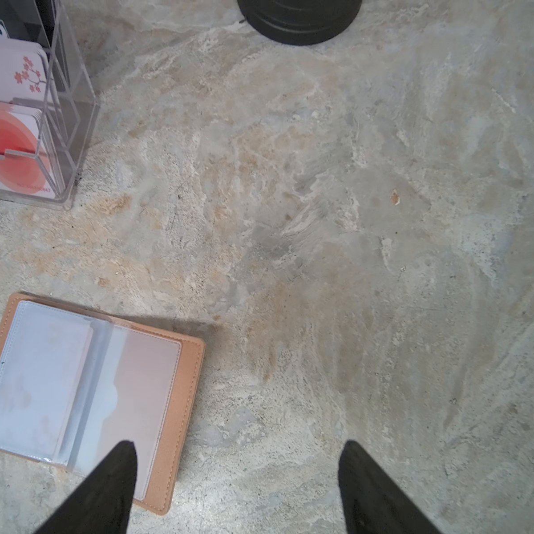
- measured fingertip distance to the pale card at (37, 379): 19 cm.
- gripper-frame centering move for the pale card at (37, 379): Left: 15 cm, down: 7 cm.
